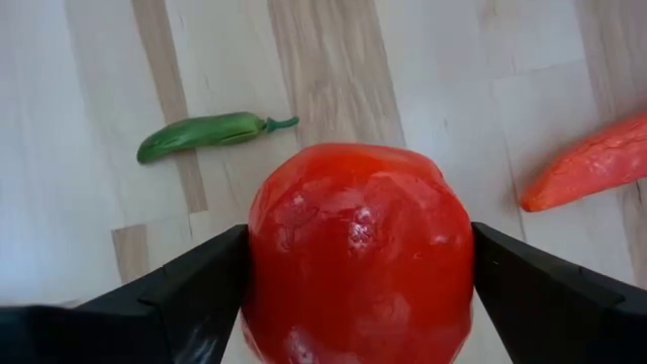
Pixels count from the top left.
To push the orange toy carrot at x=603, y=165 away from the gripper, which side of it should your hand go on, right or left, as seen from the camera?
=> left
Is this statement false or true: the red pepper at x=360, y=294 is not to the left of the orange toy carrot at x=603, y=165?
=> false
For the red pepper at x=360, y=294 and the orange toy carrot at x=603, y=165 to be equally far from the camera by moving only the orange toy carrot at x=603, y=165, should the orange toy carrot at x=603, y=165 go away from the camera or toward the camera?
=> toward the camera
